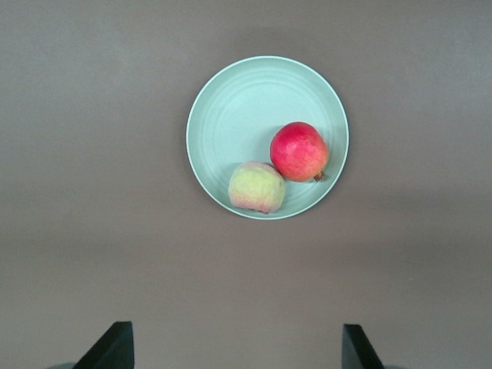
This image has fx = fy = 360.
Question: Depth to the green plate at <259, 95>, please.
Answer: approximately 49.8 centimeters

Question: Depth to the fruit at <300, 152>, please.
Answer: approximately 44.9 centimeters

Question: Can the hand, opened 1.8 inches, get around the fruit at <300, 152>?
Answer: no

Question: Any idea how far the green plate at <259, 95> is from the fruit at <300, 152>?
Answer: approximately 11.4 centimeters

